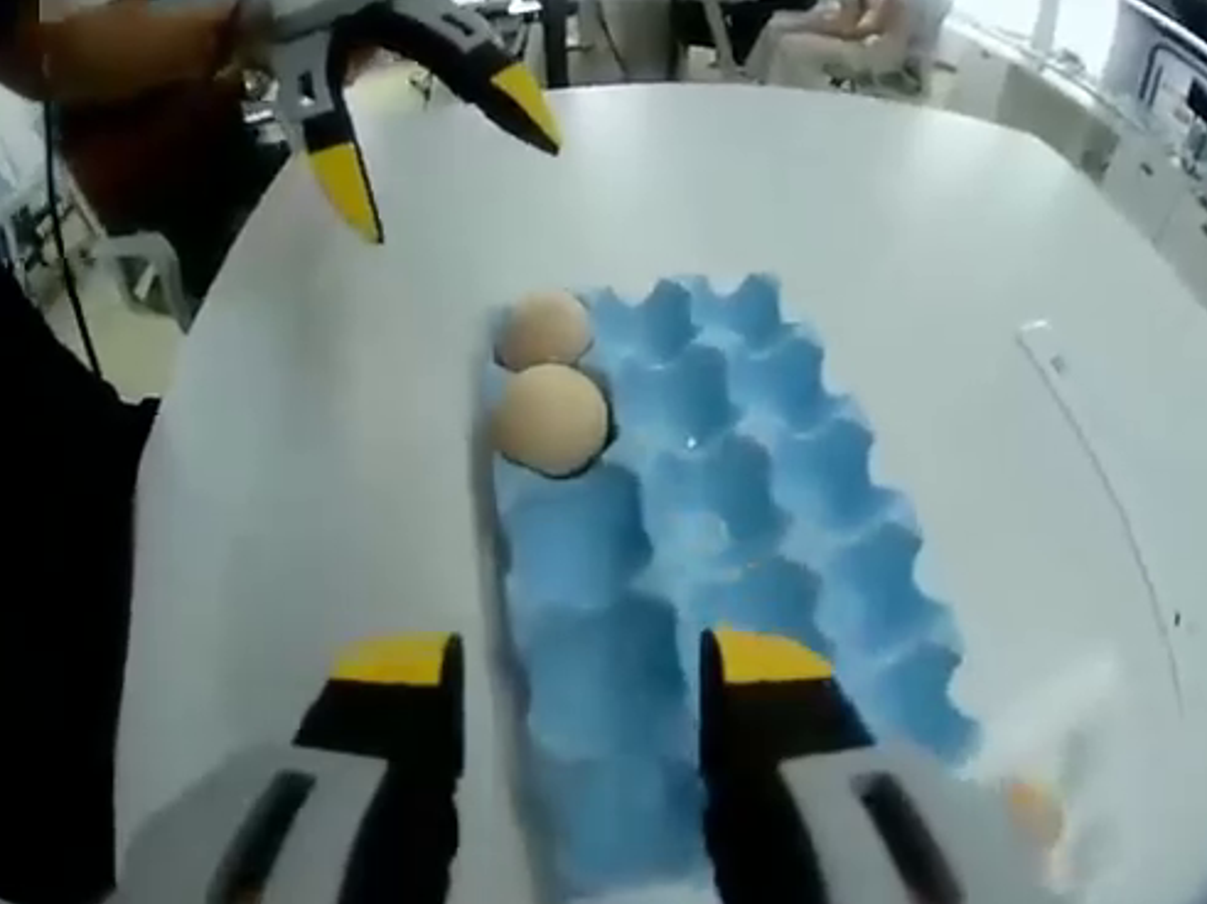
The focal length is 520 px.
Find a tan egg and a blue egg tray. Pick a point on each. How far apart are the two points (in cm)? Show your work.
Tan egg: pixel (551, 418), depth ≈ 17.3 cm
Blue egg tray: pixel (731, 509), depth ≈ 17.4 cm
Difference in the image plane ≈ 7.1 cm
Depth difference = 17.4 − 17.3 = 0.1 cm
Total distance = √(difference in the image plane² + depth difference²) = √(7.1² + 0.1²) = 7.1 cm
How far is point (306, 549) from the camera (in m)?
0.19
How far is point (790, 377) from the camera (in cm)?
21.3
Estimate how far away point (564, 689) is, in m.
0.14
